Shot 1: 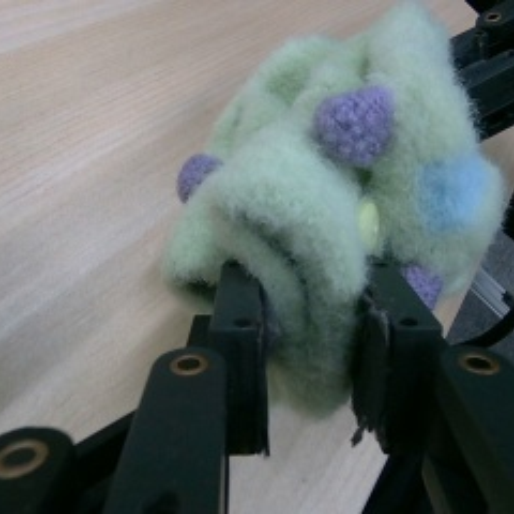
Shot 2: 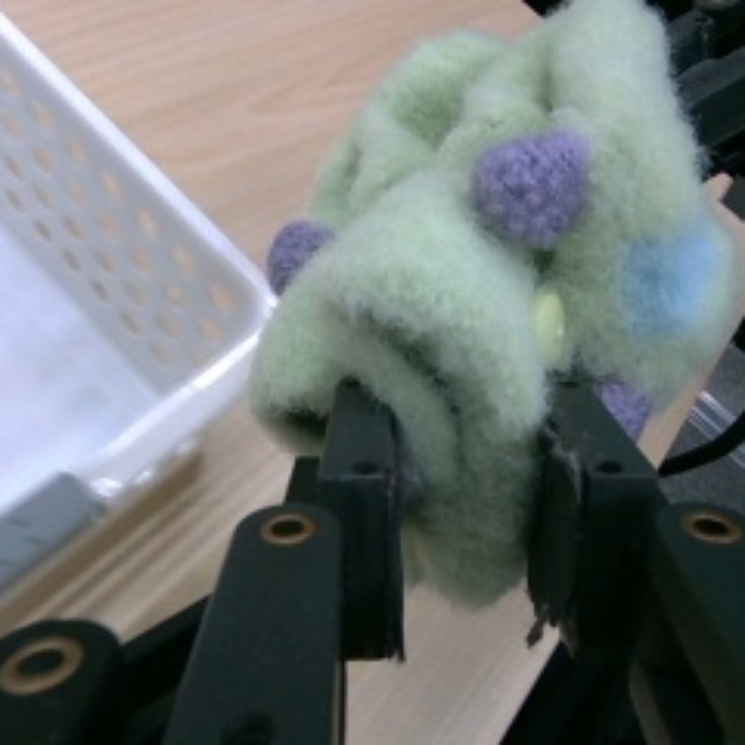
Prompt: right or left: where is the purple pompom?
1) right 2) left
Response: 1

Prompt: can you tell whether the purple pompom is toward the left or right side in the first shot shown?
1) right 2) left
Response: 1

